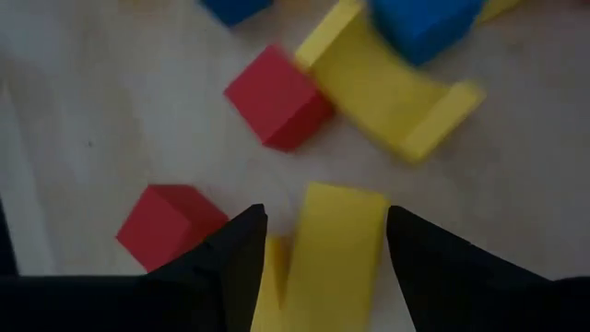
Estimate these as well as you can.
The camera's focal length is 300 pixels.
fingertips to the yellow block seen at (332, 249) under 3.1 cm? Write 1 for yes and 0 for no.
1
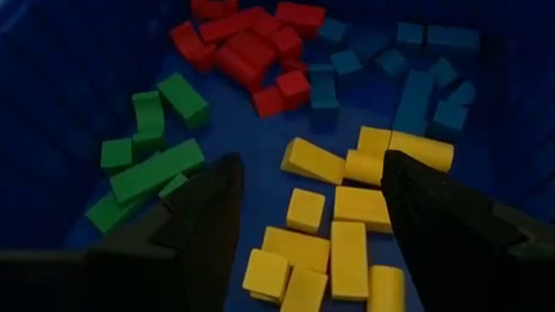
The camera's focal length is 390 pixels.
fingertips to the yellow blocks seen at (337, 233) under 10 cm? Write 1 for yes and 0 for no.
0
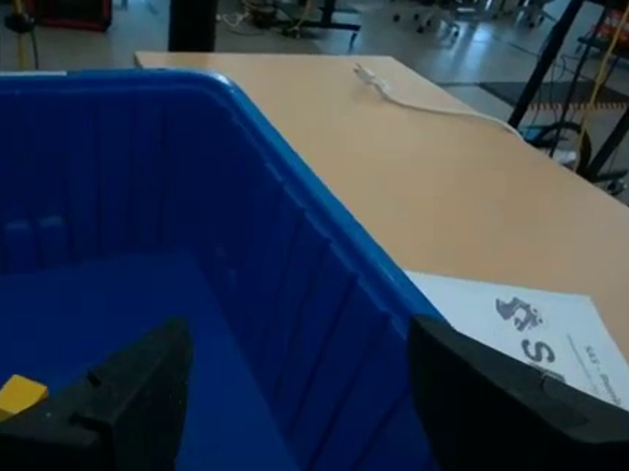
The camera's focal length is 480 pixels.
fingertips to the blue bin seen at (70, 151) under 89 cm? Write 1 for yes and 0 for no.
1
